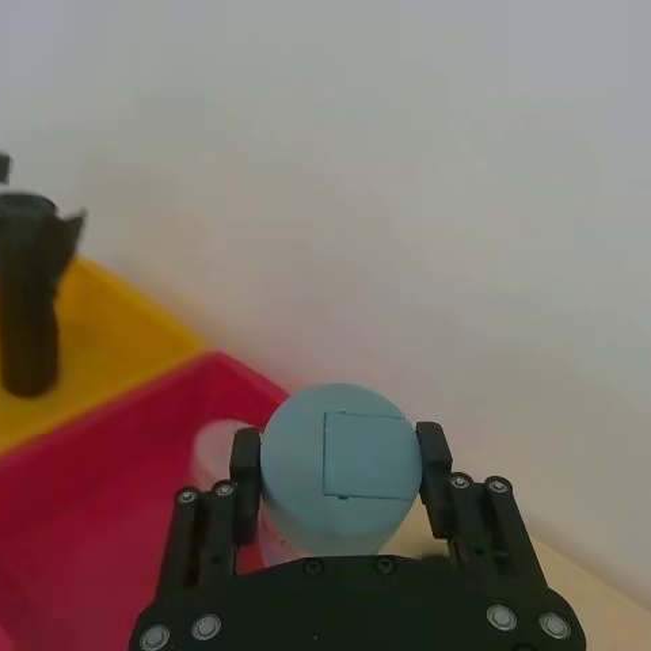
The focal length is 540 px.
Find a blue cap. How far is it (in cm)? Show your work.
Position in the image: (337, 460)
Edges: (263, 472), (421, 465)
Span in the image = √((421 − 263)² + (472 − 465)²) = 158 px
Physical span ≈ 4.6 cm
Distance = focal length × physical span ÷ span in the image = 540 × 4.6 ÷ 158 = 15.7 cm
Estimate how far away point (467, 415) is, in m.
0.392
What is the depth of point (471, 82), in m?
0.315
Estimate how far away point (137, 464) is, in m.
0.391
